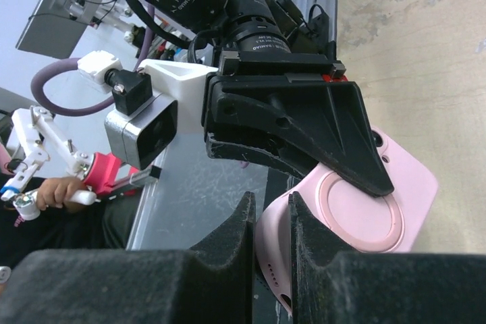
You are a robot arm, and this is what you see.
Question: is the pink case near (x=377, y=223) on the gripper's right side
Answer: Yes

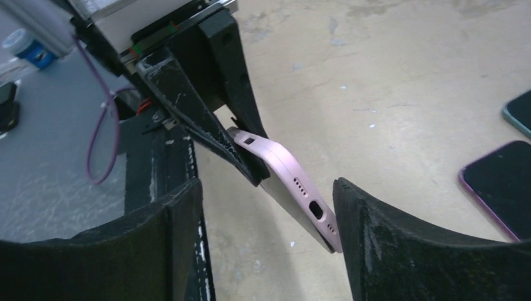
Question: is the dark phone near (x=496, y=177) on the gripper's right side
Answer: Yes

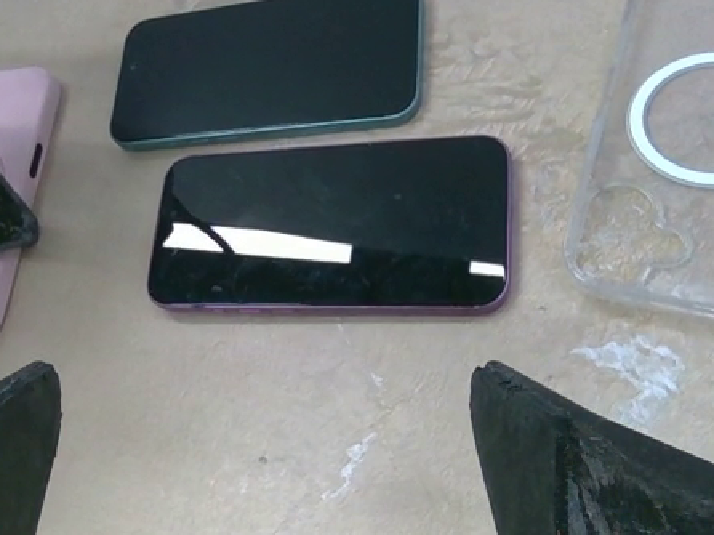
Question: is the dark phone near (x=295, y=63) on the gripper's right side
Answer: Yes

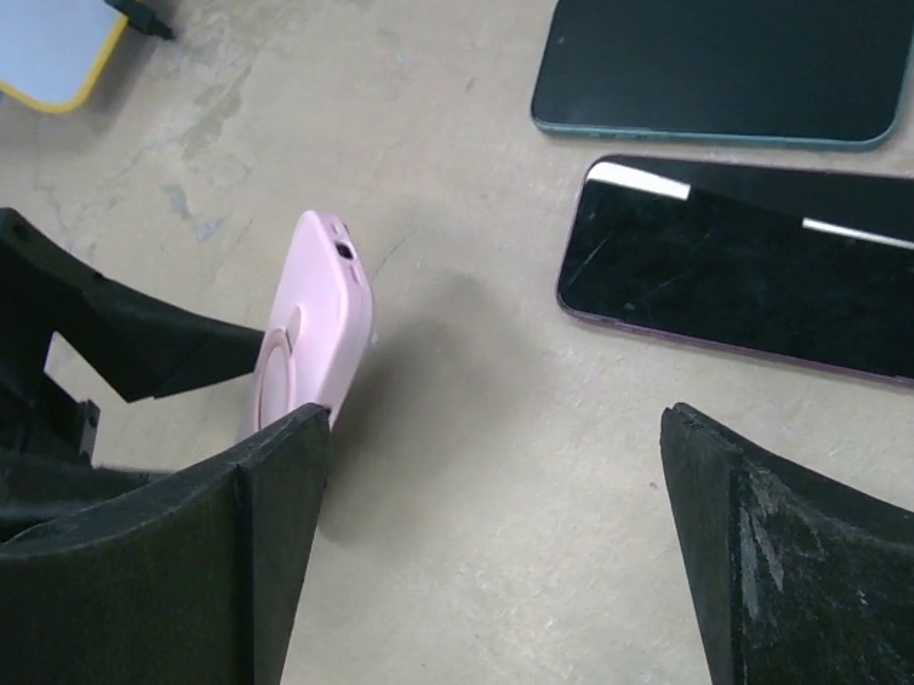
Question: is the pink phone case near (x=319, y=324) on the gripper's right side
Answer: No

